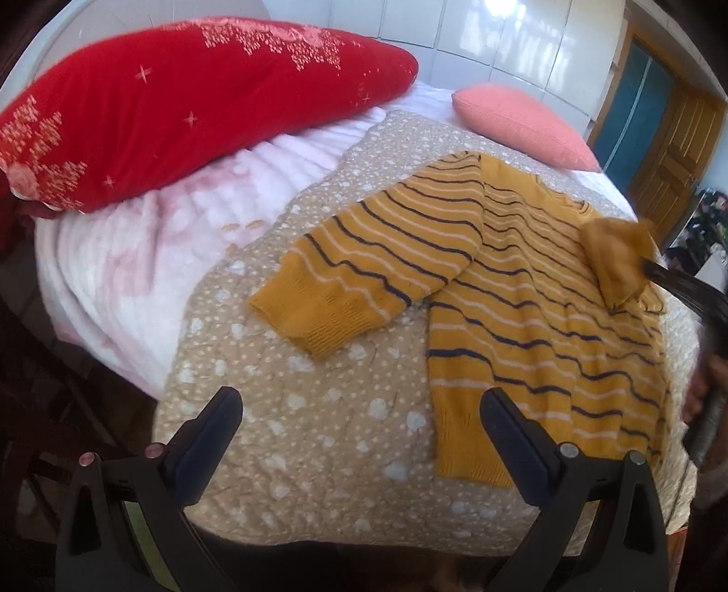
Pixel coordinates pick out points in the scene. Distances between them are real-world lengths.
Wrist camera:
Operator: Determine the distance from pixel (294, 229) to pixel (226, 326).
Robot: 11.6 centimetres
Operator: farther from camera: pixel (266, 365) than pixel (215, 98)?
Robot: no
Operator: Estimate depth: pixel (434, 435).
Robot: 16.3 centimetres
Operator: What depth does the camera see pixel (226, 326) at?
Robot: 18.7 centimetres
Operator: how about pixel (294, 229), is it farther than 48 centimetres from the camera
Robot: no
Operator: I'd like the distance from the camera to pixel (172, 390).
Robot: 17.2 centimetres
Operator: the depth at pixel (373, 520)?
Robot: 15.2 centimetres
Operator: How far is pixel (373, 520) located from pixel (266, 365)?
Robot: 13.5 centimetres
